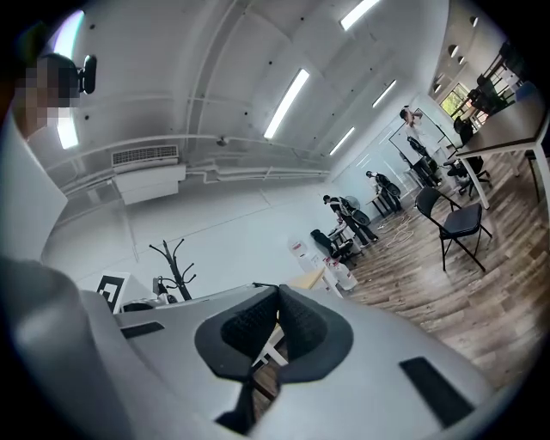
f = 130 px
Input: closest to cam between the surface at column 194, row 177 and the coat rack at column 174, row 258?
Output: The coat rack at column 174, row 258.
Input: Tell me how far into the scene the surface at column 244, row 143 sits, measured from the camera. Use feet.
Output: Around 9.4 ft.
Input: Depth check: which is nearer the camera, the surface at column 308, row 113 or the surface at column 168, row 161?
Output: The surface at column 168, row 161.
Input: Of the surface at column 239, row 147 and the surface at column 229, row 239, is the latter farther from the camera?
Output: Nope.
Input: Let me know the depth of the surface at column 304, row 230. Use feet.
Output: Around 10.6 ft.
